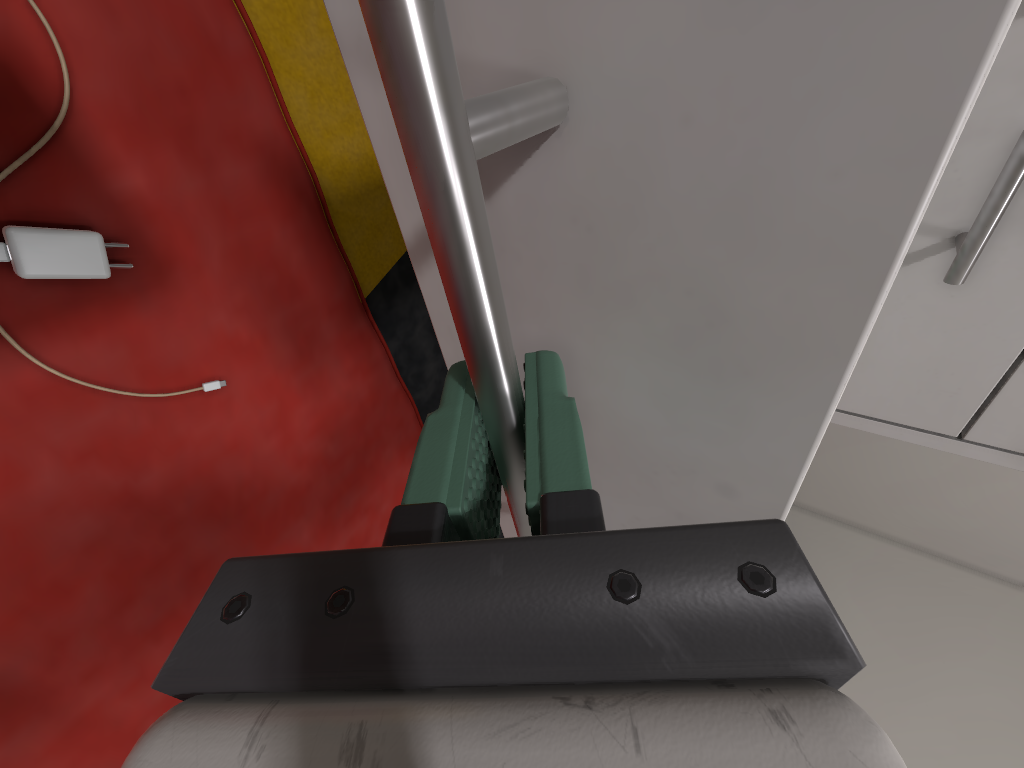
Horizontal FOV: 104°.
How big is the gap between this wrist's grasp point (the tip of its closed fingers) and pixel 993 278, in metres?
0.442

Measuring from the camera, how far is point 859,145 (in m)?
0.067

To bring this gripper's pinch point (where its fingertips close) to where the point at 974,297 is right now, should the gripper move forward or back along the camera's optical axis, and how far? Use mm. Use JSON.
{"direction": "forward", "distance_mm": 206}

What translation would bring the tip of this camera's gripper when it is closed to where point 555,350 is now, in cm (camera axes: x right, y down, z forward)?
(1.5, -1.7, 0.7)

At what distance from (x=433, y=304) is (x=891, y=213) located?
0.136 meters

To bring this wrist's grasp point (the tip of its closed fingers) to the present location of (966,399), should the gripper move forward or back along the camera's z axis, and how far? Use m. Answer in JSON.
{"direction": "forward", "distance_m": 0.251}

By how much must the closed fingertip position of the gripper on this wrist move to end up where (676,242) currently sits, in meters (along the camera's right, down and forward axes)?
(0.038, -0.039, -0.038)

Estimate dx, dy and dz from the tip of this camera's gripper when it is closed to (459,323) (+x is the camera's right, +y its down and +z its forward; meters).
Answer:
(-0.012, -0.019, -0.045)

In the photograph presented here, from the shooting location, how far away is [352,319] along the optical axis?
62.7 cm

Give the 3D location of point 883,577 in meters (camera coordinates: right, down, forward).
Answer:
(1.018, 0.530, 1.103)

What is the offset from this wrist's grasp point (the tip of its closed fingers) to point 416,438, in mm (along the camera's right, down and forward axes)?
(-193, 104, 680)

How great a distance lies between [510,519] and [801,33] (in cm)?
24.2

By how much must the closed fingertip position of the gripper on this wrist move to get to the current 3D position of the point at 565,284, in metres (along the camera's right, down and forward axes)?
(0.015, -0.035, -0.012)

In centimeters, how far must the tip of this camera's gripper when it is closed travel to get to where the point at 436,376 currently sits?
70.4

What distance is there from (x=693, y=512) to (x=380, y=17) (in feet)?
0.518

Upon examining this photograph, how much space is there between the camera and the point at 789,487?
116mm

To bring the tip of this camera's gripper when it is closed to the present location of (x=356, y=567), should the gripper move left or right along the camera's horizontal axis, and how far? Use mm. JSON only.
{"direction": "left", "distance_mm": 26}

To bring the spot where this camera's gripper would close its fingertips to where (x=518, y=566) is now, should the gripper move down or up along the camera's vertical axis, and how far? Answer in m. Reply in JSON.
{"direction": "down", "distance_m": 0.022}

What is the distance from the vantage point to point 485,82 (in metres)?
0.097

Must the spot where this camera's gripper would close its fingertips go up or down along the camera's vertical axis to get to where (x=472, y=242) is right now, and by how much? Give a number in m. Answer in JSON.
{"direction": "up", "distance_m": 0.032}
